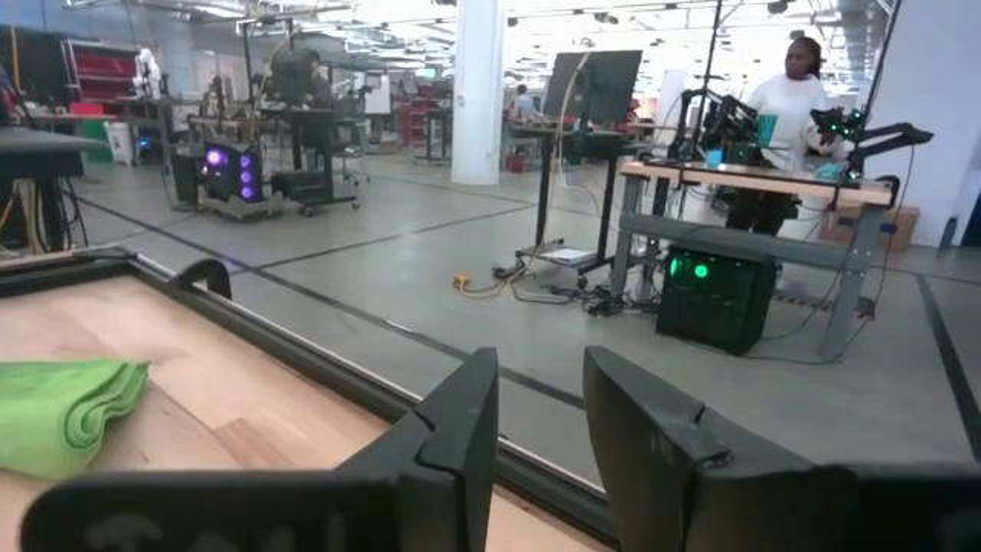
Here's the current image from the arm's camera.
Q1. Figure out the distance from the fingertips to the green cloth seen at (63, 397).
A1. roughly 40.2 centimeters

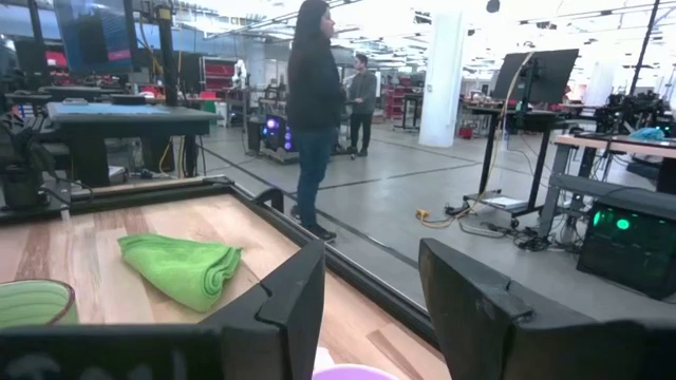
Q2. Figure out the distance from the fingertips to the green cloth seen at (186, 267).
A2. roughly 37.7 centimeters

